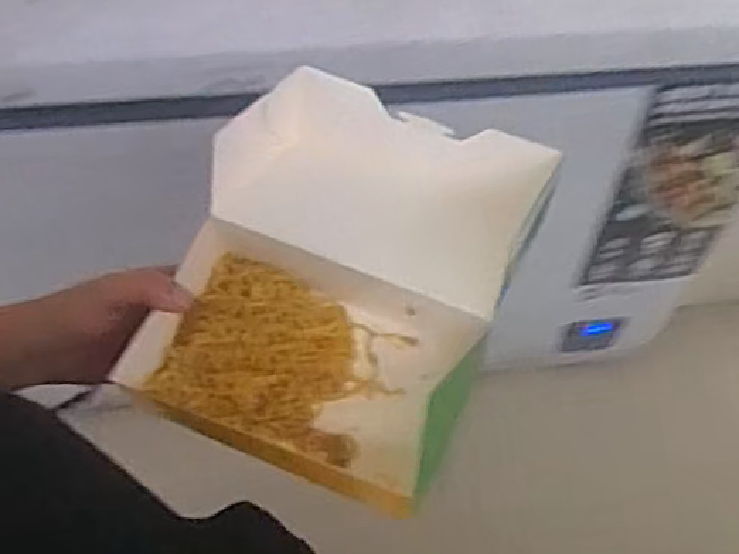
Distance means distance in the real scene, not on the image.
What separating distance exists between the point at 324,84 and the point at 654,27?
0.425 m

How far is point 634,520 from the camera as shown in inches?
60.47

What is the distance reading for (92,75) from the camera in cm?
82.5

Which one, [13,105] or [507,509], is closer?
[13,105]

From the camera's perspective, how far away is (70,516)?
0.762m

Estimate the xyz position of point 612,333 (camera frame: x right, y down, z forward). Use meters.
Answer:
(0.417, 0.097, 1.447)

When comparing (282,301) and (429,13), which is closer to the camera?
(282,301)

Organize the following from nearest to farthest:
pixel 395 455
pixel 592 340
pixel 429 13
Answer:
pixel 395 455 → pixel 429 13 → pixel 592 340

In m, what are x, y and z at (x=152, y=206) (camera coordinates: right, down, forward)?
(-0.229, -0.074, 0.914)

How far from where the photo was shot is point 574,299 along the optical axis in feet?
4.371

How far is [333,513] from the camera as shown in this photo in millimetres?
1595

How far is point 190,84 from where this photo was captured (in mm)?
845

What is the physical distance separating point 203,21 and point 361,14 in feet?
0.504

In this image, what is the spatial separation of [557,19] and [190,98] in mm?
369

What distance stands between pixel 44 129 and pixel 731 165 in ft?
2.575

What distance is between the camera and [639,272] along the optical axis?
126.7 centimetres

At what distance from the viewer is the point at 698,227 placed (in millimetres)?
1160

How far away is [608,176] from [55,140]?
0.626 metres

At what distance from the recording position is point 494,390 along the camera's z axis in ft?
5.498

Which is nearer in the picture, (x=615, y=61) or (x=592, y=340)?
(x=615, y=61)

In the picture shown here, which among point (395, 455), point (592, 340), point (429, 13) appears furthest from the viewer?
point (592, 340)

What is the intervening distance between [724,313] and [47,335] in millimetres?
1480

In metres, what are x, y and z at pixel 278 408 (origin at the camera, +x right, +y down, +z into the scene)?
(-0.052, 0.076, 0.492)
